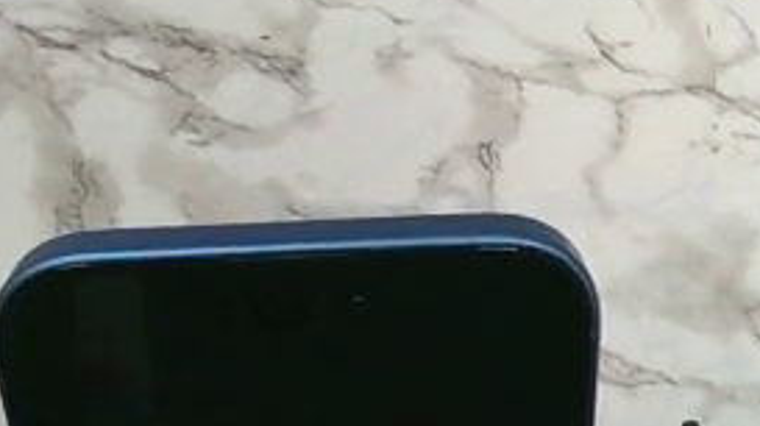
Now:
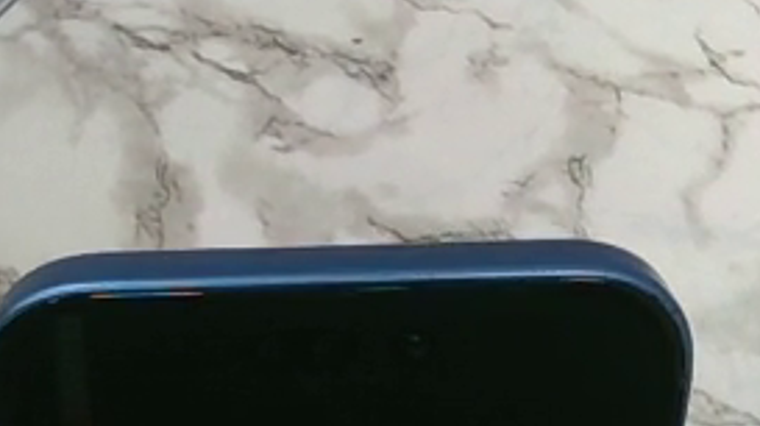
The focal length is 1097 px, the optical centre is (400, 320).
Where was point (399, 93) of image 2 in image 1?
[310, 87]
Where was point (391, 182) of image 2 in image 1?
[309, 172]
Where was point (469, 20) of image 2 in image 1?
[372, 17]
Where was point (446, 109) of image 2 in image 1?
[358, 102]
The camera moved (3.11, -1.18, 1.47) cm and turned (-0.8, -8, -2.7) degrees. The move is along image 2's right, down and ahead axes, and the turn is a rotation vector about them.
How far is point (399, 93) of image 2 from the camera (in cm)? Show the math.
Match in image 1: (310, 87)
Lens distortion: small
With the camera's turn undone = (310, 87) rotated by (0.8, 8, 2.7) degrees = (475, 71)
Parallax in x = 475 − 399 = 76 px
Pixels from centre = 475 − 400 = 75 px
Depth = (focal length × move right − pixels from centre × move ahead) / parallax = (1097 × 3.11 − 75 × 1.47) / 76 = (3411.67 − 110.25) / 76 = 3301.42 / 76 = 43.4 cm
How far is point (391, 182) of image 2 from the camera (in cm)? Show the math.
Match in image 1: (309, 172)
Lens distortion: small
With the camera's turn undone = (309, 172) rotated by (0.8, 8, 2.7) degrees = (470, 156)
Parallax in x = 470 − 391 = 79 px
Pixels from centre = 470 − 400 = 70 px
Depth = (focal length × move right − pixels from centre × move ahead) / parallax = (1097 × 3.11 − 70 × 1.47) / 79 = (3411.67 − 102.9) / 79 = 3308.77 / 79 = 41.9 cm
